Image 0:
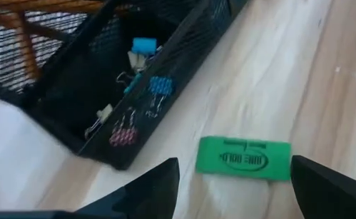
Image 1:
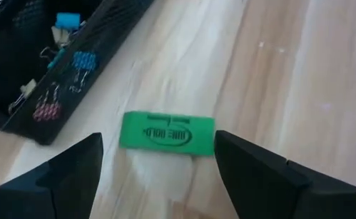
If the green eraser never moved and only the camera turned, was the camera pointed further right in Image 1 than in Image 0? yes
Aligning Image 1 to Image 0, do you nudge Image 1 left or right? right
